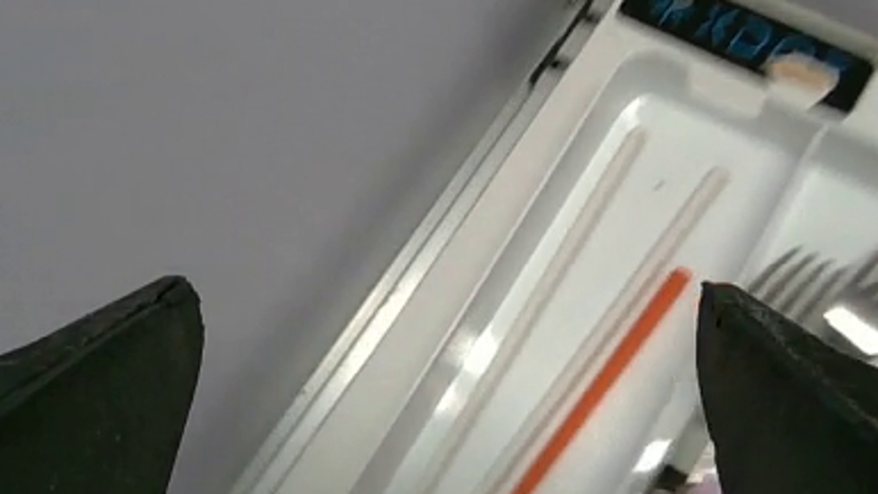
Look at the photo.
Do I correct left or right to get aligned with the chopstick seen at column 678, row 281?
Right.
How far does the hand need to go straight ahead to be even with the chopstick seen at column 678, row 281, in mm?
114 mm.
